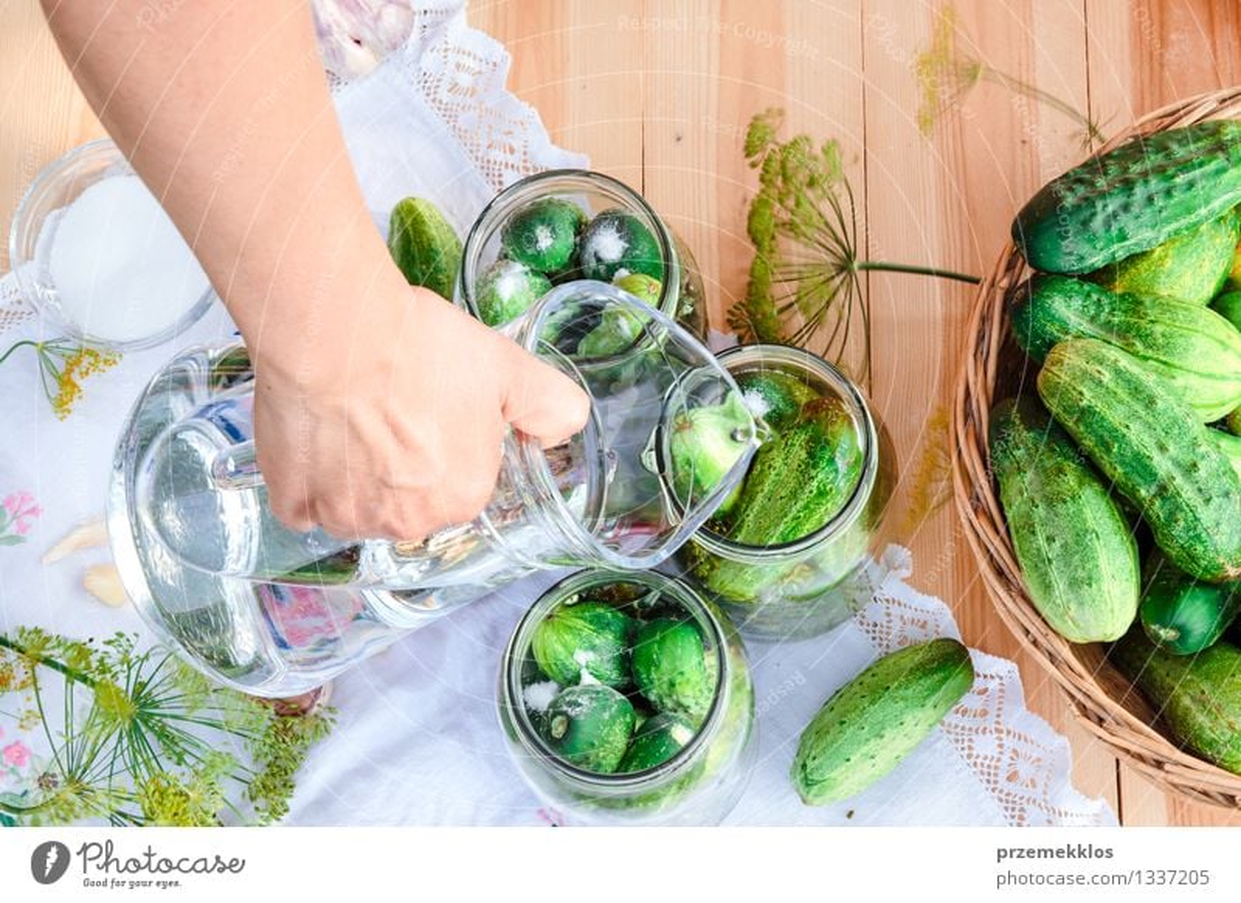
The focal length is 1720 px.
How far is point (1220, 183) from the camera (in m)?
0.685
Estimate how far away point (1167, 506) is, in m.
0.675
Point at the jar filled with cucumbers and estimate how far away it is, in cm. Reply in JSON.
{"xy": [795, 500], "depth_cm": 68.2}
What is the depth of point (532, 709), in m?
0.701
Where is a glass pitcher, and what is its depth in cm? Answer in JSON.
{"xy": [383, 584], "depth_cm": 66.9}
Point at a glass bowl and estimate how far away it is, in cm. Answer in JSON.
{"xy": [44, 239], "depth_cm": 80.5}
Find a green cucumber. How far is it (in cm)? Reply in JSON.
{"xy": [1064, 526], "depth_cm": 67.6}
